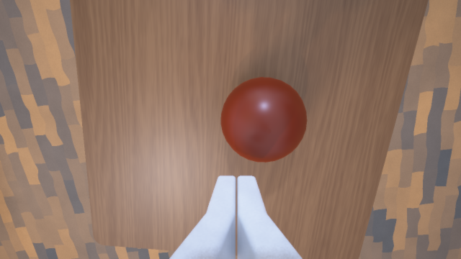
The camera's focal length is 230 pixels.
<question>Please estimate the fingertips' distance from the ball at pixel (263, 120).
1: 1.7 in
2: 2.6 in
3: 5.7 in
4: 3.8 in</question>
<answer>1</answer>
